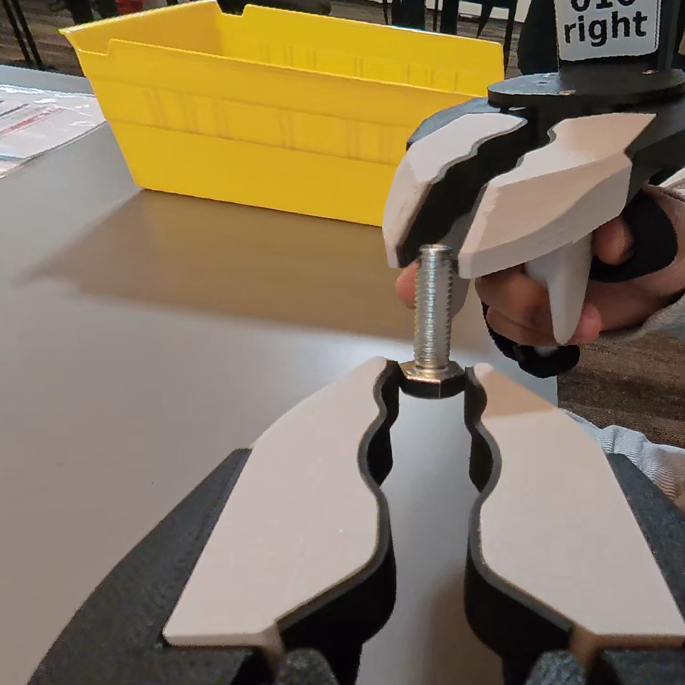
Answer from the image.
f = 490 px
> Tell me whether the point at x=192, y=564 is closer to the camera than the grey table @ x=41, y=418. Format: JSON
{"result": true}
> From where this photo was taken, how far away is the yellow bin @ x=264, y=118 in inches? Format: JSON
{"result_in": 14.9}
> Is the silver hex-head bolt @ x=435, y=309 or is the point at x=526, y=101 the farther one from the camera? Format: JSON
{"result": "point at x=526, y=101"}
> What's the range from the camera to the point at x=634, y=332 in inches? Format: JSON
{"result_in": 9.0}
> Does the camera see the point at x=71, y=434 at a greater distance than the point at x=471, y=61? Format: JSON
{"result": false}
